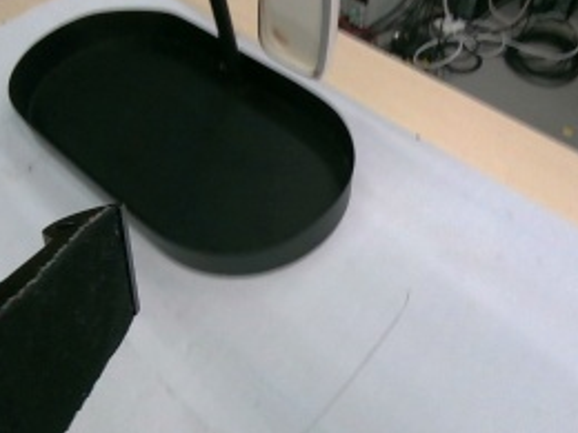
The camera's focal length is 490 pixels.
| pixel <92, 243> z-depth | 8.1 cm |
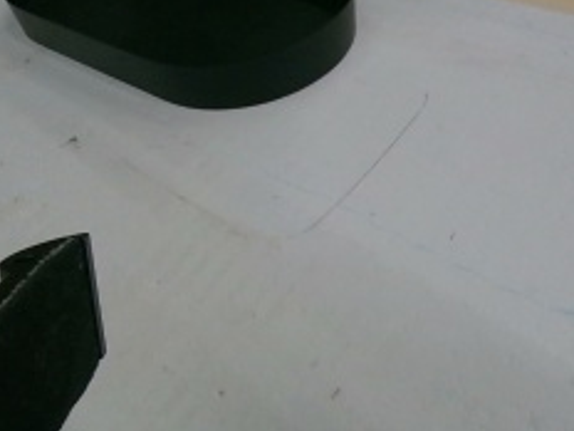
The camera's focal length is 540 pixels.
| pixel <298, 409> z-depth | 19.7 cm |
